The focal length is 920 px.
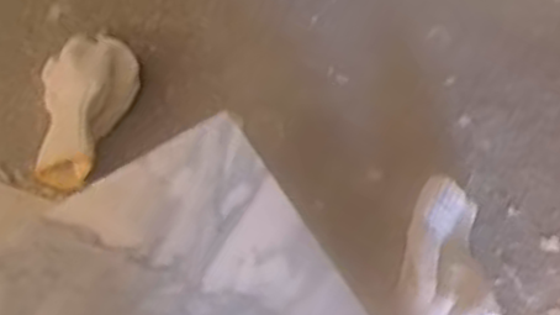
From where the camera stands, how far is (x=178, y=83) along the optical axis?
70.0 centimetres

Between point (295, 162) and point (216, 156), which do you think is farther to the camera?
point (295, 162)

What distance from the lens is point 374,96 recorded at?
69.8 cm

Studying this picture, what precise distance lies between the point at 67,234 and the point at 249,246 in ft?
0.373

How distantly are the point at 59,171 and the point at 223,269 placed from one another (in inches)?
5.52

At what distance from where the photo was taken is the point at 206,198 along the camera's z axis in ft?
1.930

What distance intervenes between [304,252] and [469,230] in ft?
0.433

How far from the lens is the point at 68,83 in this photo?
25.75 inches

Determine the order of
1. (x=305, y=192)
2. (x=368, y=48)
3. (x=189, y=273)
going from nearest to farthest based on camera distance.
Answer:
1. (x=189, y=273)
2. (x=305, y=192)
3. (x=368, y=48)

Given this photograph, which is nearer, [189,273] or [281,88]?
[189,273]

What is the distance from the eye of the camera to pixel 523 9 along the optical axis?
744 millimetres

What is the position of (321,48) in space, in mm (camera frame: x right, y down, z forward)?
(33, -85, 718)

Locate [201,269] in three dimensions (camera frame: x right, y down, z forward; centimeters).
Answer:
(-4.8, 6.9, 57.3)

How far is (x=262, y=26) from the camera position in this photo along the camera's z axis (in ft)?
2.390

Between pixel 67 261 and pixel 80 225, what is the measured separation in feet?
0.077

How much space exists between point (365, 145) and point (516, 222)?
123mm

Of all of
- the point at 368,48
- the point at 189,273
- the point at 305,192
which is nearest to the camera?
the point at 189,273

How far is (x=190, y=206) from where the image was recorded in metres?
0.586

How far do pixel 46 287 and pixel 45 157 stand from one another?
105 mm

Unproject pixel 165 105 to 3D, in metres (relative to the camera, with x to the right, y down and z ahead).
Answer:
(-0.084, -0.038, 0.689)

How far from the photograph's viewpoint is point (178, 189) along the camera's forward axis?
588 mm

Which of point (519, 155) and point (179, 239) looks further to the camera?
point (519, 155)

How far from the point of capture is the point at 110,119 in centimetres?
66.7
